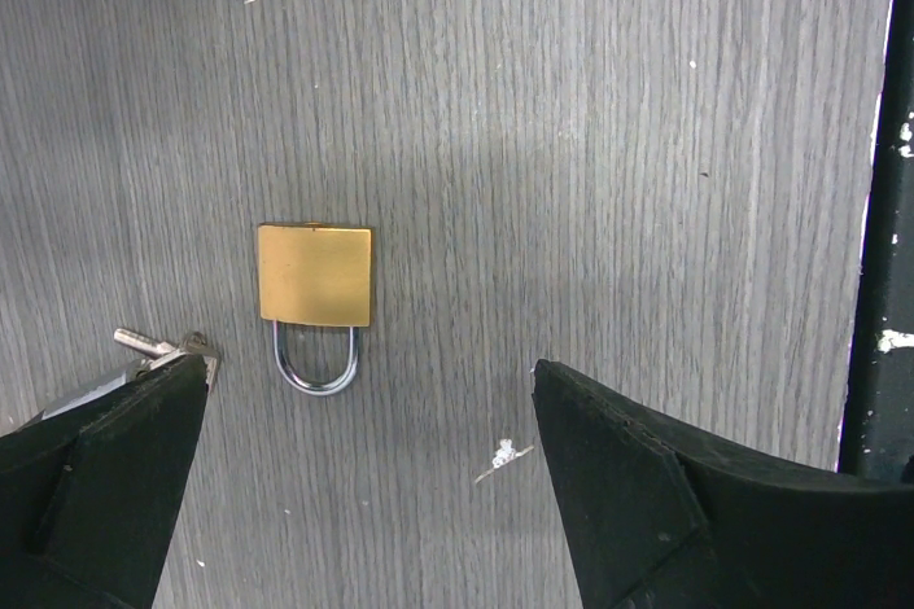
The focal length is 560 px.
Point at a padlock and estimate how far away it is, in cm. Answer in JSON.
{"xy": [315, 276], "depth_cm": 17.5}
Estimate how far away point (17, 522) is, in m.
0.072
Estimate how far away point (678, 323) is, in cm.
16.9
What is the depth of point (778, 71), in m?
0.151
